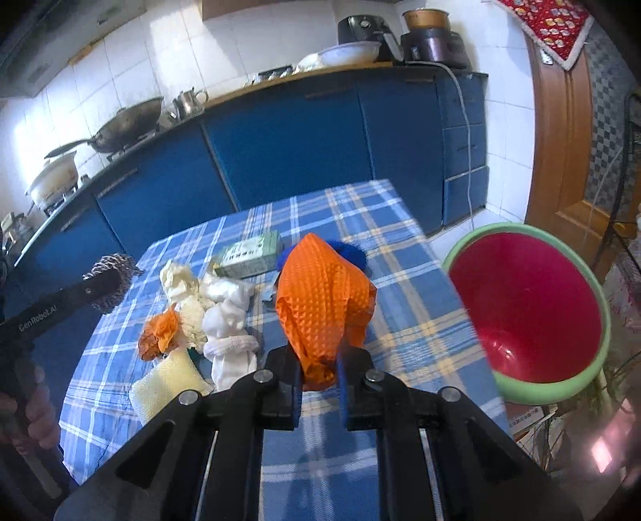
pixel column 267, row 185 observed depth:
68.1 cm
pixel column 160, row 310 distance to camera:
30.2 cm
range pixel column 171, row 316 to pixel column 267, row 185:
55.3 cm
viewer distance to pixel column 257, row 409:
6.2 cm
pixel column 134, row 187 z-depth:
51.2 cm
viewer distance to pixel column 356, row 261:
23.0 cm
